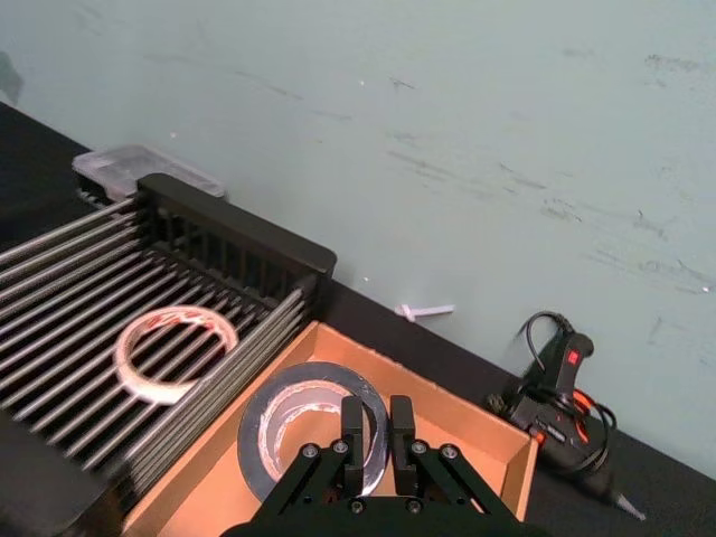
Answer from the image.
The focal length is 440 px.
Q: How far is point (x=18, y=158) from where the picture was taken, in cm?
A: 58.1
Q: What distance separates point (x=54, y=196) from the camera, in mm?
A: 528
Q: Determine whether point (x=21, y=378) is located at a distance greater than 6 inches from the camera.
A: Yes.
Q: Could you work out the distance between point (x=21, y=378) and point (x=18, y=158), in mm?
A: 399
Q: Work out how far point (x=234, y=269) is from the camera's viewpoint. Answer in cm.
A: 43.0
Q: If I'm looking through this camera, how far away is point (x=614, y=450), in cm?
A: 38.4
